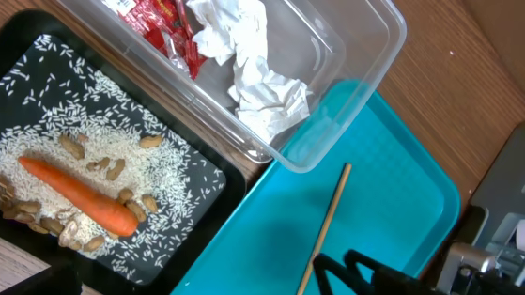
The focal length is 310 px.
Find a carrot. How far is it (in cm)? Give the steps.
Position in the image: (78, 192)
Edges: (36, 159), (134, 231)
Span in pixels = sqrt((134 - 36)**2 + (231 - 159)**2) = 122 px
Physical span ~ 11.9 cm
Distance from the camera = focal length * physical span / span in pixels = 310 * 11.9 / 122 = 30.2 cm
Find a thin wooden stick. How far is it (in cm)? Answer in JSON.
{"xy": [320, 239], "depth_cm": 41.3}
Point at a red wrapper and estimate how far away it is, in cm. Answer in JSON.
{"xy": [162, 23], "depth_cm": 30.5}
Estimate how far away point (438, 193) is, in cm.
46.8
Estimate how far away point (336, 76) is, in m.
0.382
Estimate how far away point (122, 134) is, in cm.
32.6
